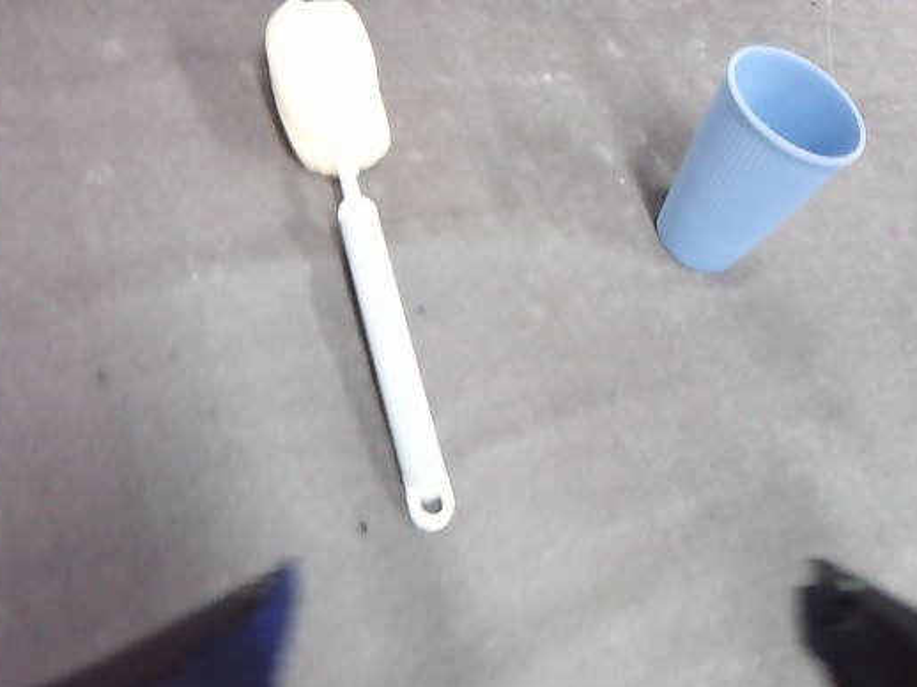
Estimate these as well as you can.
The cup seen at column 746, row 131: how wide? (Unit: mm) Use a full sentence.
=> The true width of the cup seen at column 746, row 131 is 70 millimeters.
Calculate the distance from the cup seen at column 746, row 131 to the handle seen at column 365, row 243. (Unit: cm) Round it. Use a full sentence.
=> A string stretched from the cup seen at column 746, row 131 to the handle seen at column 365, row 243 would measure 20 centimeters.
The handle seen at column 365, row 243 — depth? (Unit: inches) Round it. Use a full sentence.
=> The handle seen at column 365, row 243 has a depth from the camera of 15 inches.
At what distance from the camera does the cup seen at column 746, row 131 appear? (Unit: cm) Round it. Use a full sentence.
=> In camera coordinates, the cup seen at column 746, row 131 has a depth of 41 centimeters.
